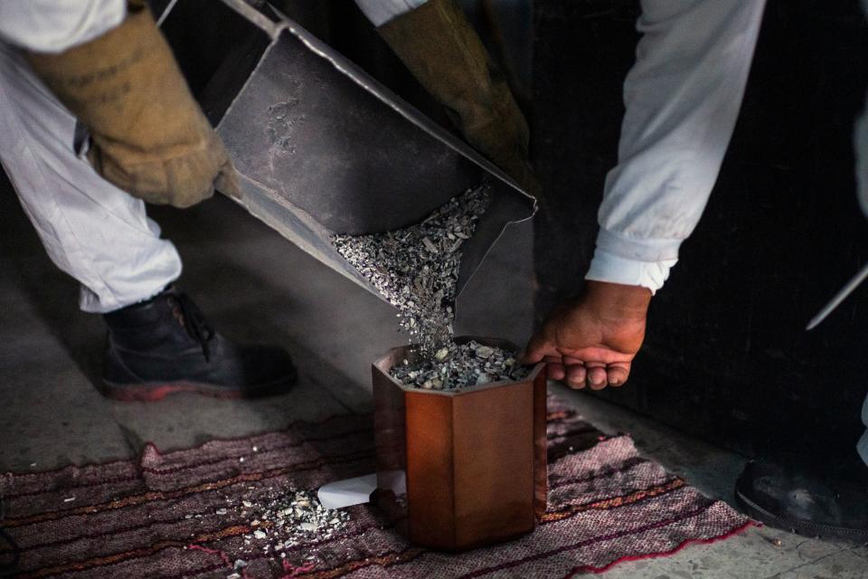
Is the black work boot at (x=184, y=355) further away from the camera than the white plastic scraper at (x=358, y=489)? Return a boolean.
True
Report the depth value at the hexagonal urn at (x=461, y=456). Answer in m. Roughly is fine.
Around 1.6m.
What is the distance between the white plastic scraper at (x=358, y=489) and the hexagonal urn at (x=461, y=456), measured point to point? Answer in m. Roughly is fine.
Around 0.2m.
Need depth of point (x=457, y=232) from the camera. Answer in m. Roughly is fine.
Around 1.8m.
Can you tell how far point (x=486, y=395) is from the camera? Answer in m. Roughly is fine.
Around 1.6m.
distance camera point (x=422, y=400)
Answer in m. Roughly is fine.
Around 1.6m.
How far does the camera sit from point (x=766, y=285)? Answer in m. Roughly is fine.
Around 1.8m.
